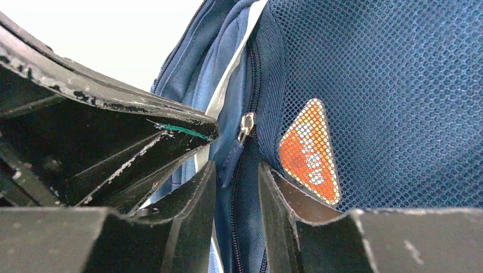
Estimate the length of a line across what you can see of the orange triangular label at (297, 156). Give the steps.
Real size ~ 2.6 cm
Edge pixels: (280, 160), (330, 150)
Size in the image = sqrt((330 - 280)**2 + (160 - 150)**2) = 51 px
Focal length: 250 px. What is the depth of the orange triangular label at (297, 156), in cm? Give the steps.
Depth = focal length * real size / size in the image = 250 * 2.6 / 51 = 12.7 cm
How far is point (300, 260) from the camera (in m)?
0.06
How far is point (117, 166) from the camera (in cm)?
10.2
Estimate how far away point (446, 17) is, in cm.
8.6
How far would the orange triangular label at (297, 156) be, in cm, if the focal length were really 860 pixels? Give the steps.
Depth = focal length * real size / size in the image = 860 * 2.6 / 51 = 43.8 cm
